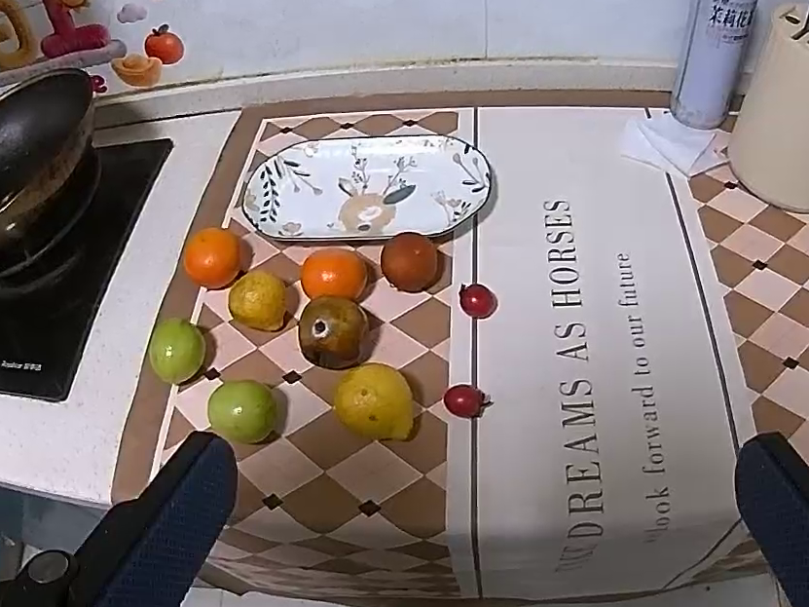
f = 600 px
If the flower-patterned plate at (x=330, y=189) were used as a stand-in for the size of the yellow lemon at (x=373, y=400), would that underestimate or overestimate the size of the yellow lemon?
Overestimate

Which one is the better candidate to be covered up by placing the other over it, the yellow lemon or the flower-patterned plate at (x=330, y=189)?
The yellow lemon

